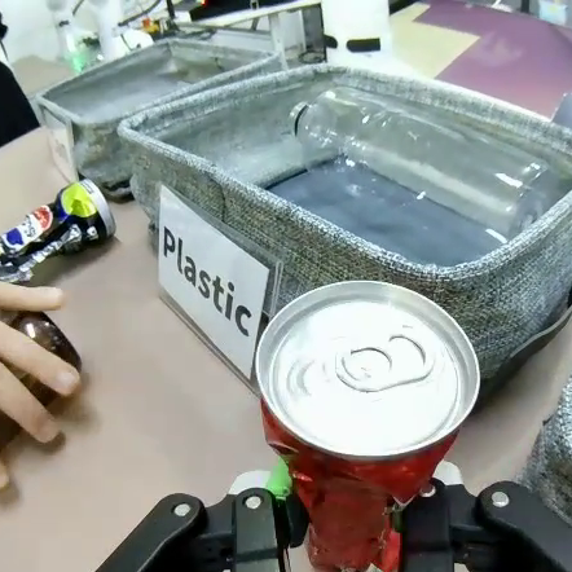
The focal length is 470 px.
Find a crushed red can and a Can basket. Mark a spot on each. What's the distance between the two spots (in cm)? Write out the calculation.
Crushed red can: pixel (369, 375), depth ≈ 10.1 cm
Can basket: pixel (166, 71), depth ≈ 63.0 cm
Gap across the image ≈ 42.2 cm
Depth gap = 63.0 − 10.1 = 52.9 cm
Total distance = √(gap across the image² + depth gap²) = √(42.2² + 52.9²) = 67.7 cm
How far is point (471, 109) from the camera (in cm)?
30.2
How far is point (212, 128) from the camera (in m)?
0.362
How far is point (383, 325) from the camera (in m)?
0.109
